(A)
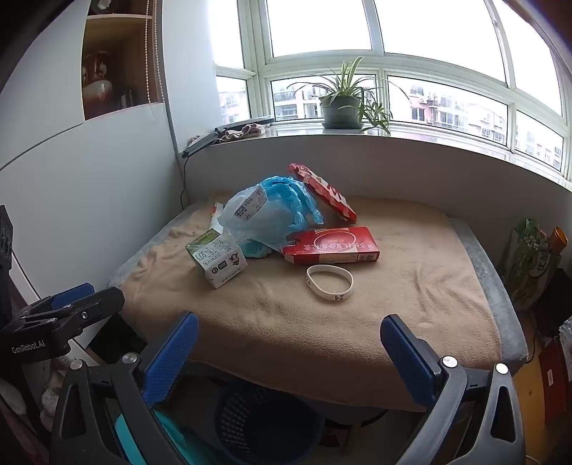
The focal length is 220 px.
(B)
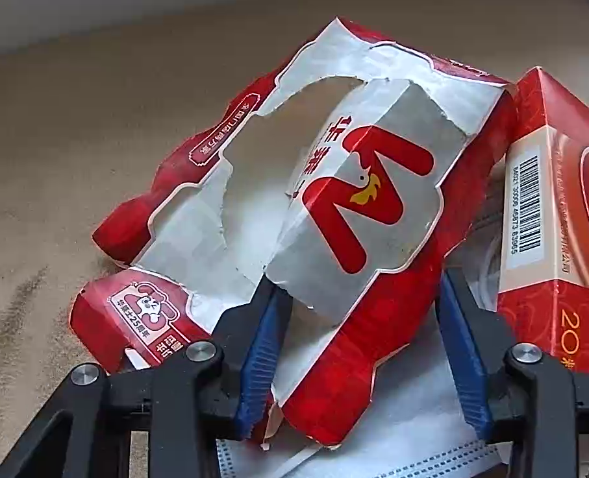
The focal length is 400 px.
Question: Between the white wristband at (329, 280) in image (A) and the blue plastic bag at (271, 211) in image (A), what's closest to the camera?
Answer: The white wristband.

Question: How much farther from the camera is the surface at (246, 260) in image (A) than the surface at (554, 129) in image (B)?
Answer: 10.3 in.

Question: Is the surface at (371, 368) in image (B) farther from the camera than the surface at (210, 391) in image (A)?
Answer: Nope.

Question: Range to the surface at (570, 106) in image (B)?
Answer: 4.9 in.

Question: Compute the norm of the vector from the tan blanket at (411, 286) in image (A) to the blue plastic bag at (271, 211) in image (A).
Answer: 10.0 in.

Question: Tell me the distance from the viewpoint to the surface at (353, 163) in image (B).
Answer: 4.1 in.

